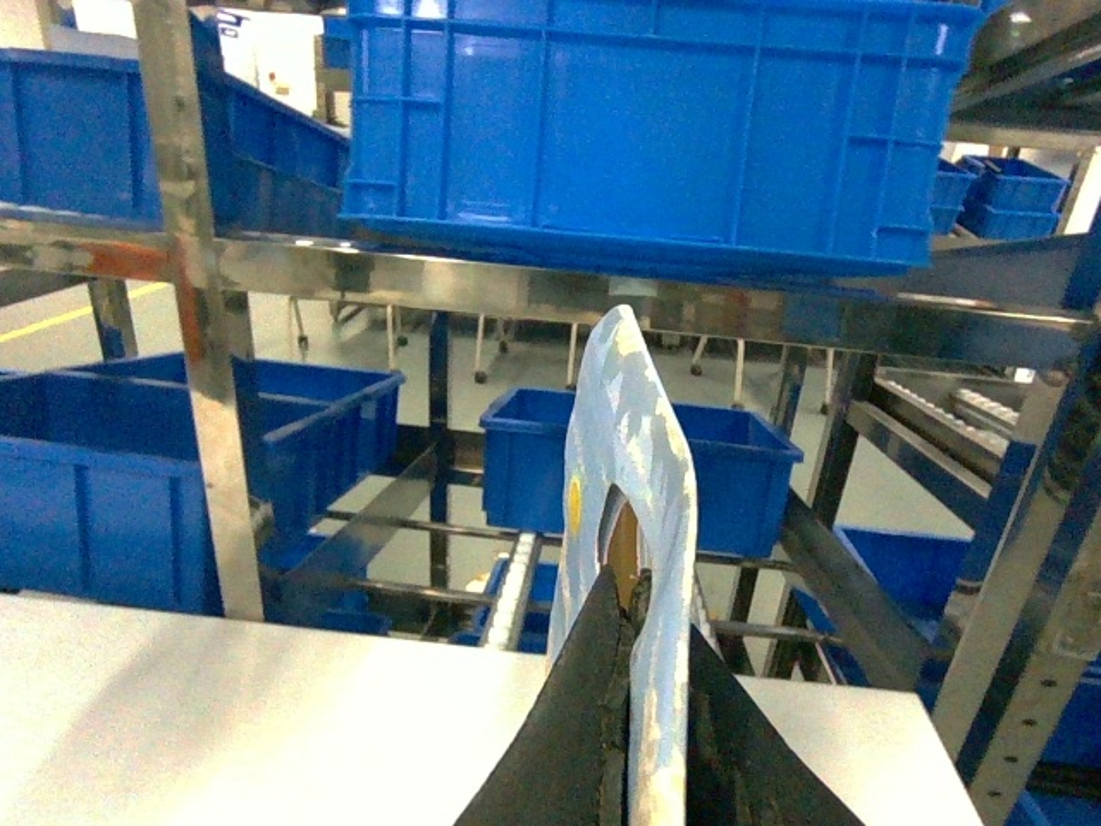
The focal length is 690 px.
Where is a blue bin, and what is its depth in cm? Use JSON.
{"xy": [616, 136], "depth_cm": 44.1}
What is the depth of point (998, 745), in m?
0.659
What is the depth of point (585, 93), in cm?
43.6
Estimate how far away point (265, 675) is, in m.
0.576
